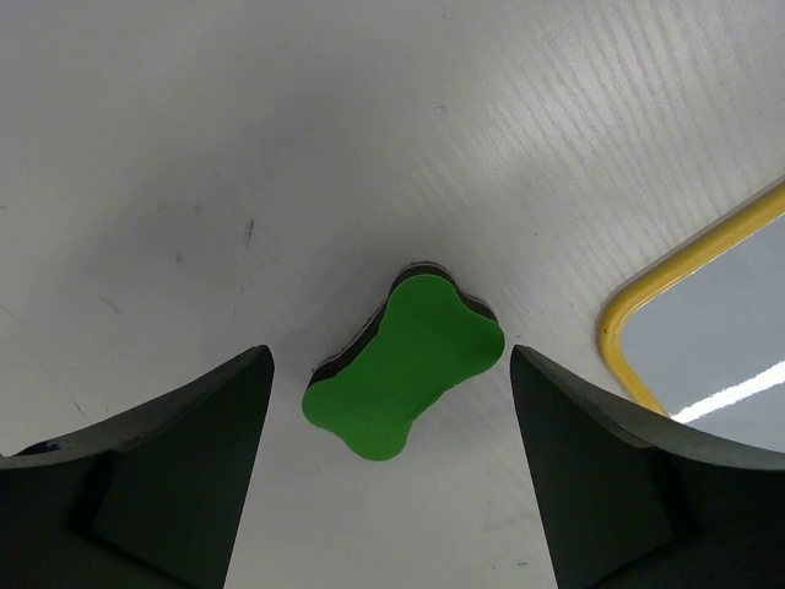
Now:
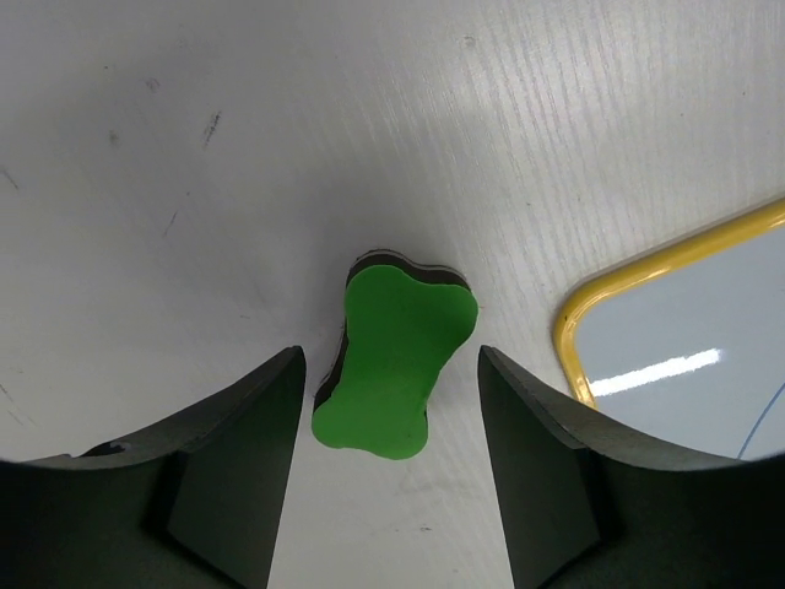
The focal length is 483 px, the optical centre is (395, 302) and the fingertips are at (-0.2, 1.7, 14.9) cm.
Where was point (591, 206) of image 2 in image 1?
[598, 222]
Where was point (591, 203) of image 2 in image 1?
[597, 218]
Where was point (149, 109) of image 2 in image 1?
[200, 229]
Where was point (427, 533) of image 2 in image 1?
[525, 567]
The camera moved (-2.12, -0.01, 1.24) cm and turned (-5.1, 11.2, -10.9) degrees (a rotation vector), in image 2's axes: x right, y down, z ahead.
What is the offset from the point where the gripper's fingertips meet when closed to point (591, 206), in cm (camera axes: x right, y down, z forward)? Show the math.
Same point in image 1: (598, 222)
Lens distortion: small
Corrected for the turn = (598, 222) rotated by (5.1, -11.2, 10.9) degrees = (511, 213)
Shift in x = 511 - 591 = -80 px
Pixels from centre = 511 - 395 = 116 px
Depth = (focal length · move right - pixels from centre · move ahead) / shift = (483 · (-2.12) - 116 · 1.24) / (-80) = (-1023.96 - 143.84) / (-80) = -1167.8 / (-80) = 14.6 cm
Right of the camera = (x - centre x) · depth / focal length = (591 - 395) · 14.6 / 483 = 5.9 cm
Down from the camera = (y - centre y) · depth / focal length = (206 - 302) · 14.6 / 483 = -2.9 cm
Offset = (right, down, depth) - fingertips = (5.9, -2.9, 14.6) - (-0.2, 1.7, 14.9) = (6.1, -4.6, -0.3) cm
Is that point where the fingertips would close? no
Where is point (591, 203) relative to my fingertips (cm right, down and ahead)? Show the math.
Same point in image 1: (597, 218)
Lens distortion: small
Corrected for the turn = (597, 218) rotated by (5.1, -11.2, 10.9) degrees = (511, 209)
Shift in x = 511 - 591 = -80 px
Pixels from centre = 511 - 395 = 116 px
Depth = (focal length · move right - pixels from centre · move ahead) / shift = (483 · (-2.12) - 116 · 1.24) / (-80) = (-1023.96 - 143.84) / (-80) = -1167.8 / (-80) = 14.6 cm
Right of the camera = (x - centre x) · depth / focal length = (591 - 395) · 14.6 / 483 = 5.9 cm
Down from the camera = (y - centre y) · depth / focal length = (203 - 302) · 14.6 / 483 = -3.0 cm
Offset = (right, down, depth) - fingertips = (5.9, -3.0, 14.6) - (-0.2, 1.7, 14.9) = (6.1, -4.7, -0.3) cm
Is that point where the fingertips would close? no
